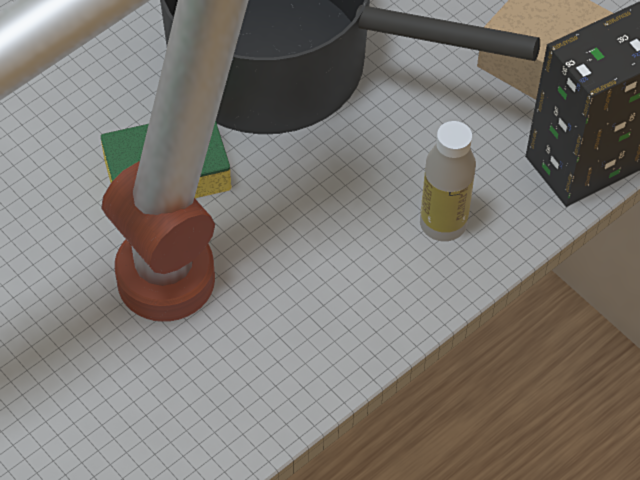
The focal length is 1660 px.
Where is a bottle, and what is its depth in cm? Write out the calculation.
Position in the image: (448, 183)
Endpoints: (424, 178), (472, 184)
Apparent size = sqrt((472 - 424)^2 + (184 - 178)^2) = 48 px
True size ≈ 4.3 cm
Distance = focal length * true size / apparent size = 1660 * 4.3 / 48 = 148.7 cm
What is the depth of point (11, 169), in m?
1.57
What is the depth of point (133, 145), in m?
1.54
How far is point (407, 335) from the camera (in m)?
1.48
